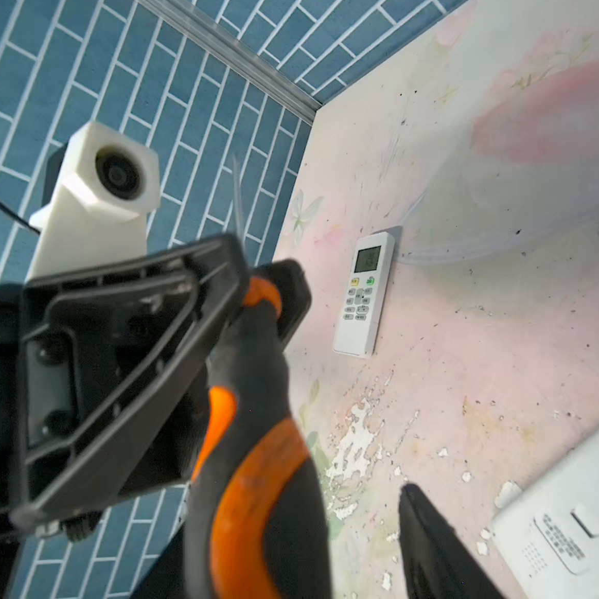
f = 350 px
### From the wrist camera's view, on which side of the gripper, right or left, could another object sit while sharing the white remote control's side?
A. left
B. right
B

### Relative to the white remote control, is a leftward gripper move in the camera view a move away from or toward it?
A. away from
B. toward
A

